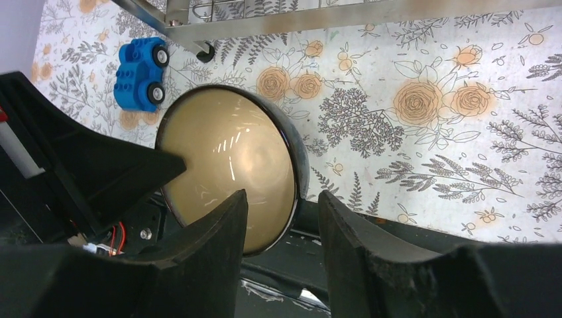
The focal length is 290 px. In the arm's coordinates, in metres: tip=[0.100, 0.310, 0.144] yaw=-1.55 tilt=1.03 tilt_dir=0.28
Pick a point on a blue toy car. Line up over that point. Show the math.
Blue toy car: pixel (139, 94)
Going straight down, the gripper lands at: (300, 196)
Offset right in the picture ≈ -0.232 m
Offset up in the picture ≈ 0.119 m
Picture right, in the arm's axes = (cos(yaw), sin(yaw)) = (cos(-1.55), sin(-1.55)) = (0.021, -1.000)
Picture up, in the arm's axes = (-sin(yaw), cos(yaw)) = (1.000, 0.021)
Move = offset right × picture right + offset up × picture up = -0.232 × (0.021, -1.000) + 0.119 × (1.000, 0.021) = (0.114, 0.234) m
New position = tip + move = (0.100, 0.310) + (0.114, 0.234) = (0.214, 0.544) m
Length of the move = √(0.114² + 0.234²) = 0.260 m
Lined up to begin with (within 0.02 m)? 0.260 ≥ 0.02, so no
